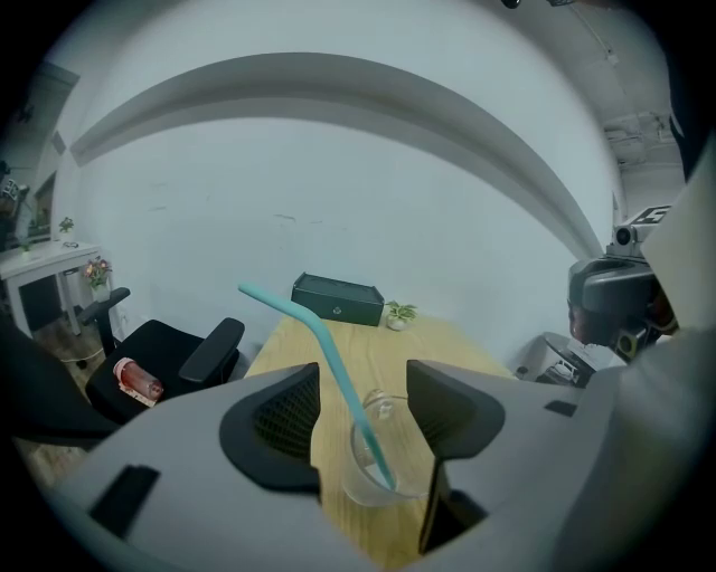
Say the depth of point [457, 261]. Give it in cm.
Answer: About 61.0 cm from the camera.
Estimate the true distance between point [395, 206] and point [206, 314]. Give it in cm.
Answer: approx 82.6 cm
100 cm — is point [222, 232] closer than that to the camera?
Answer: Yes.
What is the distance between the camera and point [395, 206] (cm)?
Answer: 53.2 cm.
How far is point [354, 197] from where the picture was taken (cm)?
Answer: 50.9 cm from the camera.
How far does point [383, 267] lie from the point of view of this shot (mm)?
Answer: It's about 576 mm away.
